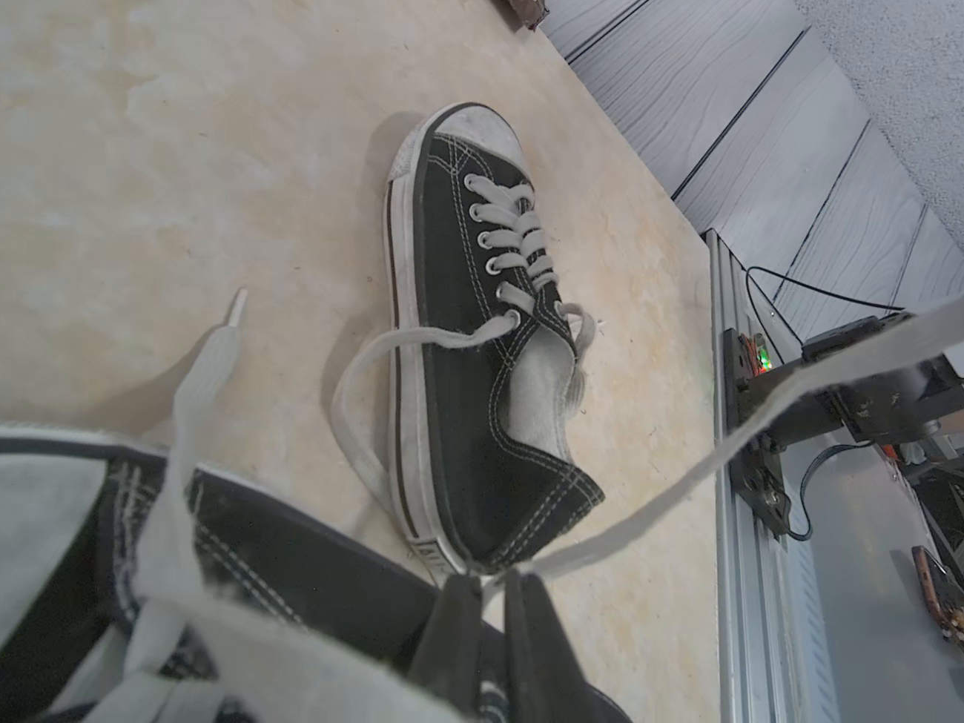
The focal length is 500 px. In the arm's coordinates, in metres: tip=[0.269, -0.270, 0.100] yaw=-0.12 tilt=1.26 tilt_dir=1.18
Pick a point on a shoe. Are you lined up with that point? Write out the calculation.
Shoe: at (484, 486)
Where the gripper would land if lowered vertically: (291, 642)
Offset right in the image ≈ 0.053 m
Offset up in the image ≈ 0.048 m
Image right, in the arm's axes = (cos(yaw), sin(yaw)) = (cos(-0.12), sin(-0.12)) = (0.993, -0.120)
Image up, in the arm's axes = (-sin(yaw), cos(yaw)) = (0.120, 0.993)
Move = offset right * image right + offset up * image up = 0.053 * (0.993, -0.120) + 0.048 * (0.120, 0.993) = (0.058, 0.041) m
Goal = tip + move = (0.269, -0.270) + (0.058, 0.041) = (0.327, -0.229) m
Length of the move = sqrt(0.058^2 + 0.041^2) = 0.071 m
Lined up (within 0.02 m)? 0.071 >= 0.02, so no
